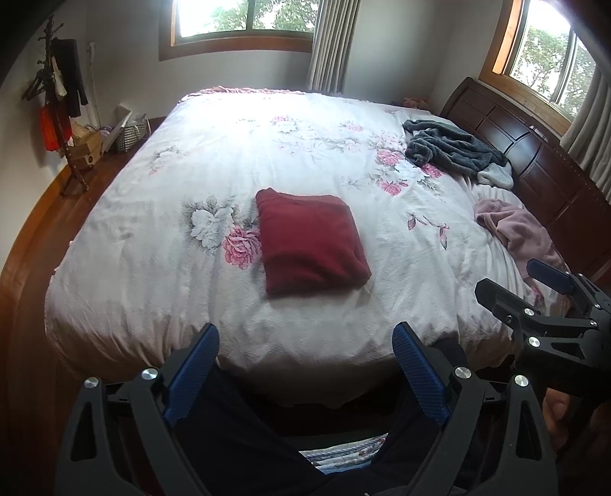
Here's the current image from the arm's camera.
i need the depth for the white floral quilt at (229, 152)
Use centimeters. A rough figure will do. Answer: 81 centimeters
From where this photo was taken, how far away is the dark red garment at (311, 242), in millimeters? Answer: 523 millimeters
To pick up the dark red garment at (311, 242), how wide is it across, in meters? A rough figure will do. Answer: 0.24 meters
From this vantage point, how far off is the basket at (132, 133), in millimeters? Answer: 1499 millimeters
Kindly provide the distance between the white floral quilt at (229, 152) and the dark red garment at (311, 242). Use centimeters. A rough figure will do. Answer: 57 centimeters
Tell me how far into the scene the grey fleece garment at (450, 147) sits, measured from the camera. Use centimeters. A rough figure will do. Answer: 92 centimeters
